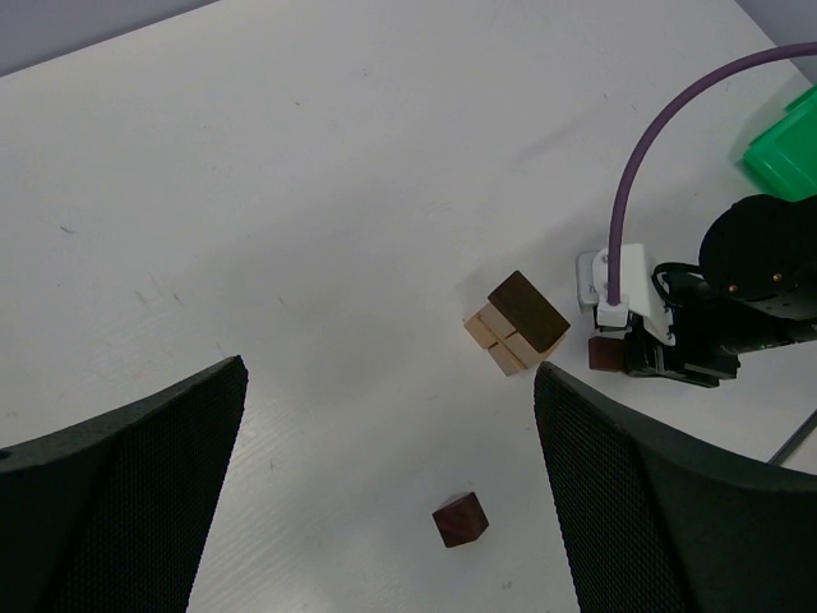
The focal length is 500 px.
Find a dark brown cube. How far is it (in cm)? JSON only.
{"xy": [461, 520], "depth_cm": 40.1}
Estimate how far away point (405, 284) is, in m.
0.462
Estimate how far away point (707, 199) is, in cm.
55.8
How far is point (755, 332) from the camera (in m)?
0.327
